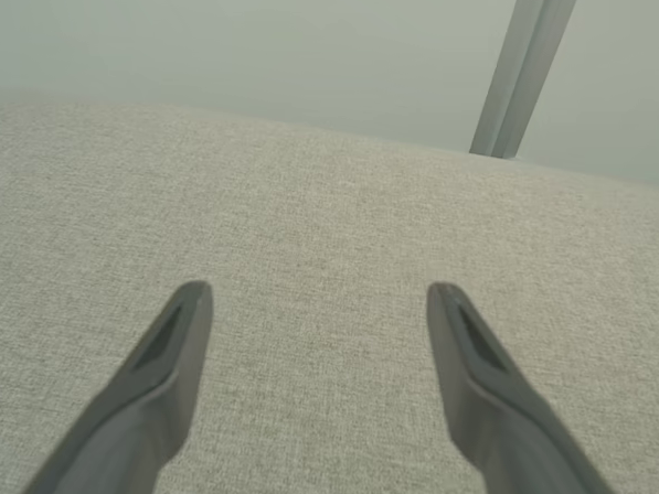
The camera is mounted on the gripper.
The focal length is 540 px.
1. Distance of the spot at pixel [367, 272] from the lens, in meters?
0.271 m
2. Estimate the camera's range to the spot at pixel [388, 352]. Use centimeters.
22.9 cm
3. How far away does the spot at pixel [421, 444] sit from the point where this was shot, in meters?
0.196 m
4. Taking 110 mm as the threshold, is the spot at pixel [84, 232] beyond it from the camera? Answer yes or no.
yes
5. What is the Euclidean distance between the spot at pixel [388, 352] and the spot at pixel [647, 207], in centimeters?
25.6 cm
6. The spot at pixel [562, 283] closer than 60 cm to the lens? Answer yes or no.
yes
